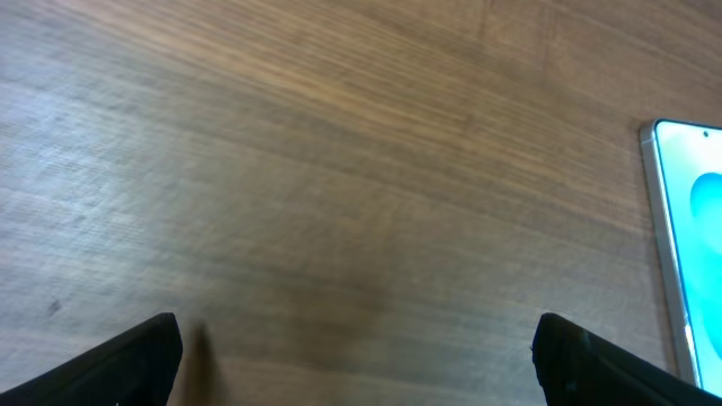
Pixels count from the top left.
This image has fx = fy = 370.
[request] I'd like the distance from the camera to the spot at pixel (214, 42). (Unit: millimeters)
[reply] 131 millimeters.
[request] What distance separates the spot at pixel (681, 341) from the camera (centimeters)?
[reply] 15.8 centimeters.
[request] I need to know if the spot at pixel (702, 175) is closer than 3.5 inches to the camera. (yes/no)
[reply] No.
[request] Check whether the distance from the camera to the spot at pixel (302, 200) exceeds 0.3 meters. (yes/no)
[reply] No.
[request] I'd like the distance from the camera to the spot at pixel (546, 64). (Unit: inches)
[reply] 6.9 inches.
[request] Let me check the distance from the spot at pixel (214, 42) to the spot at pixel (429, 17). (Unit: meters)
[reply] 0.092 meters.
